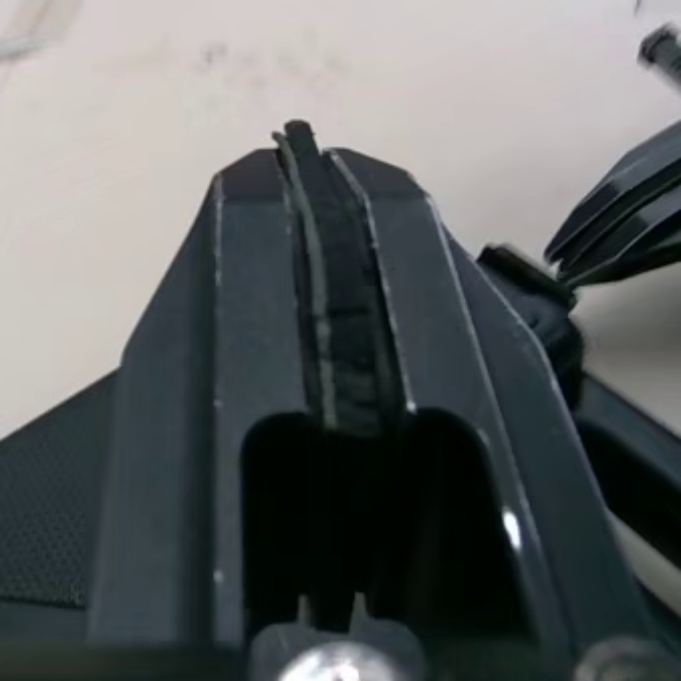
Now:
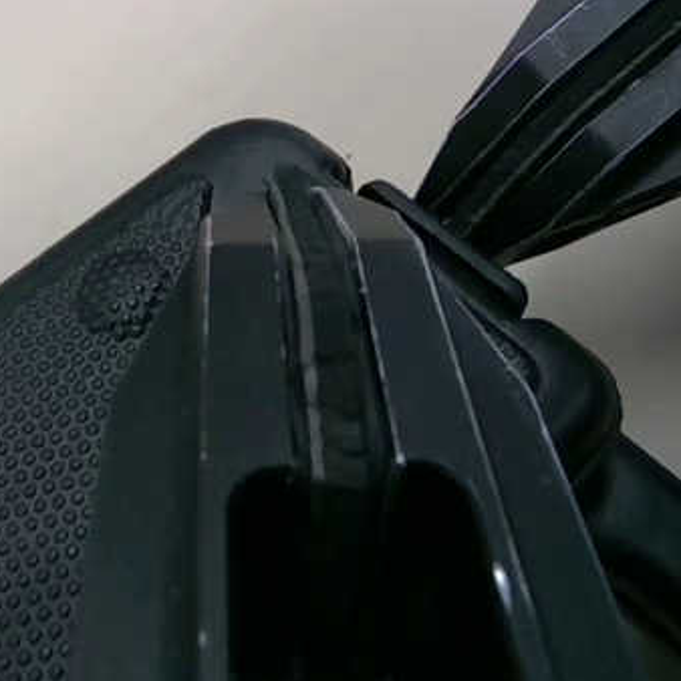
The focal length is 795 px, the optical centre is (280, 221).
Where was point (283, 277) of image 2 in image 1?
on the gripper
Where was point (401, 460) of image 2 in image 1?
on the gripper
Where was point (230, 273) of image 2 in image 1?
on the gripper
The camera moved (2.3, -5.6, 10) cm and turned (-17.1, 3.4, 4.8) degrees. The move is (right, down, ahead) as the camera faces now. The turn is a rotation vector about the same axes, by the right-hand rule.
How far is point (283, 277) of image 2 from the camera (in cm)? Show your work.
Match in image 1: it moves with the camera, so can't triangulate
Depth by eye ≈ 6.8 cm
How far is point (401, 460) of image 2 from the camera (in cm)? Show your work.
Match in image 1: it moves with the camera, so can't triangulate
Depth by eye ≈ 5.6 cm
